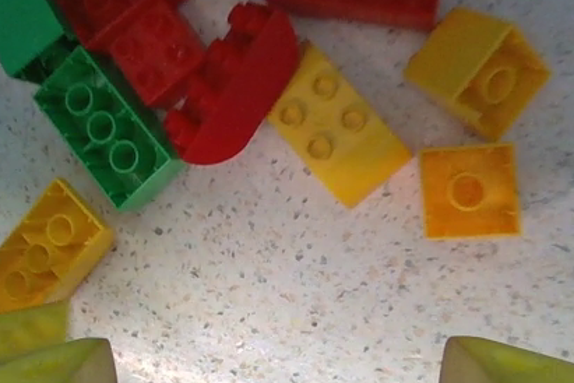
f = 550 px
Suppose the image is rotated 180 degrees. Which of the four-stud yellow brick at column 60, row 241 or the green brick at column 116, row 136 would end up nearer the bottom edge? Answer: The green brick.
When adding a border on one side to centre the four-stud yellow brick at column 60, row 241, which side gets the border, right or left? Answer: Left.
If a scanner read this picture from top to bottom, which of the green brick at column 116, row 136 or the four-stud yellow brick at column 60, row 241 would get scanned first? Answer: The green brick.
If this photo were flipped left-to-right, on which side would the green brick at column 116, row 136 appear, right or left? Answer: Right.
